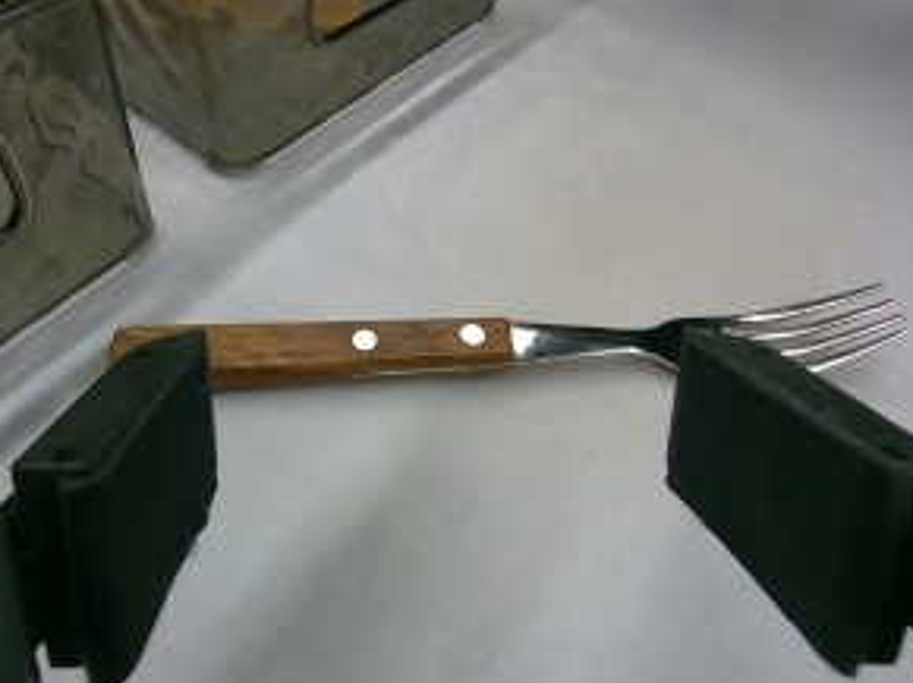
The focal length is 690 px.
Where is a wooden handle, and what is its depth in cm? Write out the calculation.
Pixel: (284, 354)
Endpoints: (312, 322), (313, 382)
Size in pixels = √((313 - 312)² + (382 - 322)²) = 60 px
True size ≈ 1.5 cm
Depth = focal length · true size / size in pixels = 690 · 1.5 / 60 = 17.2 cm
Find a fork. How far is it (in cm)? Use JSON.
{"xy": [829, 332], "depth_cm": 19.2}
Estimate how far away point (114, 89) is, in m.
0.15
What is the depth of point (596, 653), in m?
0.14
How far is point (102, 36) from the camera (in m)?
0.14
